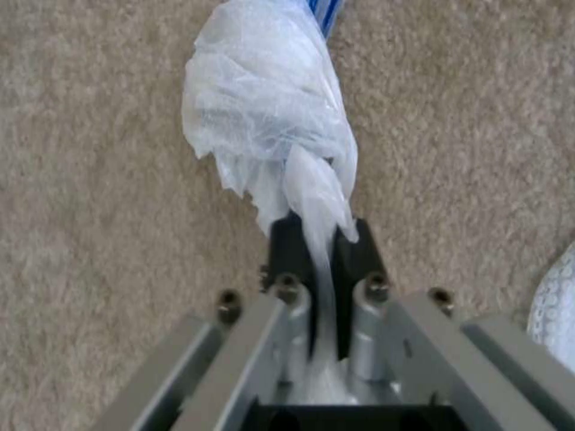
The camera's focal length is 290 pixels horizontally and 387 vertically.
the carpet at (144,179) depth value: 5.9 in.
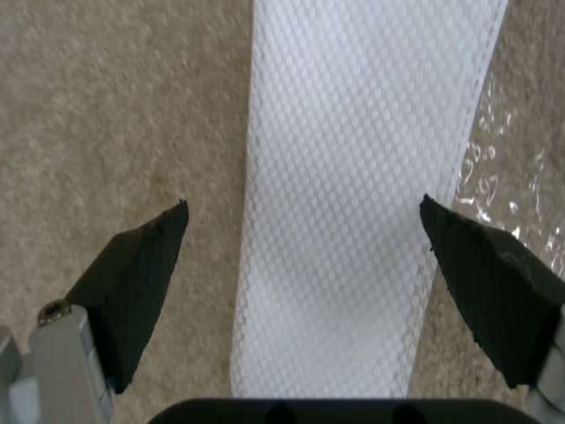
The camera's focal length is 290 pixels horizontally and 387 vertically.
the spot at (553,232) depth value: 4.9 in.
